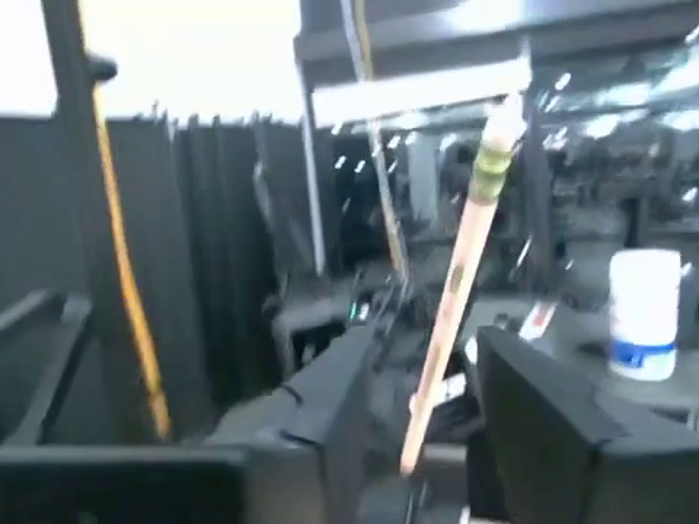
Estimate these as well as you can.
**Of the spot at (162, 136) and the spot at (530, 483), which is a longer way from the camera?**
The spot at (162, 136).

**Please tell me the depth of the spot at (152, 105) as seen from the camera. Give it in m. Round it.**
Roughly 2.6 meters from the viewpoint.

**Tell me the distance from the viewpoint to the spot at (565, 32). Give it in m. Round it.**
3.1 meters from the camera.

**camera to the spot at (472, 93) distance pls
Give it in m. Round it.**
I'd say 3.4 meters.

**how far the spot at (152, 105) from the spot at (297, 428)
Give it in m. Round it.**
approx 2.9 meters

